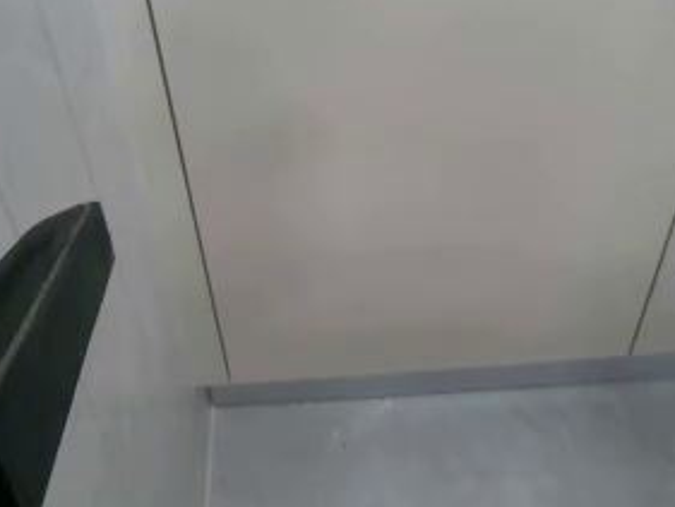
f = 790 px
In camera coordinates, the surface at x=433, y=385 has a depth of 33.0 inches.
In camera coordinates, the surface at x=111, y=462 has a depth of 18.6 inches.
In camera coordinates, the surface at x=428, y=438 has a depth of 31.8 inches.
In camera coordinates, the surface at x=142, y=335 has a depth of 21.5 inches.
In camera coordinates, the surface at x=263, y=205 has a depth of 22.9 inches.
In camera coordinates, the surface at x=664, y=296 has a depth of 27.9 inches.
